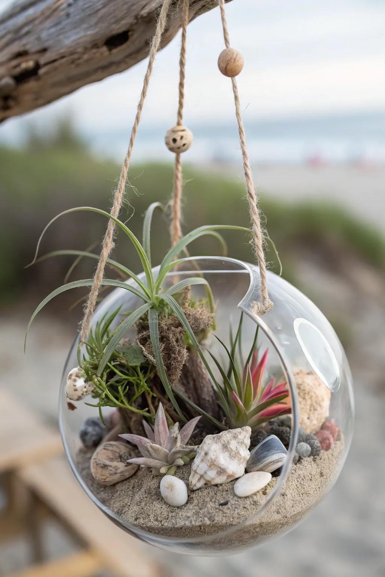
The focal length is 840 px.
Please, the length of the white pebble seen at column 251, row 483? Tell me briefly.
close to 1.0 in
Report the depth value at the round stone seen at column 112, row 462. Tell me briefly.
22.3 in, roughly.
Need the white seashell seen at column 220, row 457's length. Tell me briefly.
2.0 in, roughly.
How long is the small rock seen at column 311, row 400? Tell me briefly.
My estimate is 1.7 in.
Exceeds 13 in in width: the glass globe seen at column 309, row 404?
no
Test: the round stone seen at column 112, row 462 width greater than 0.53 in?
yes
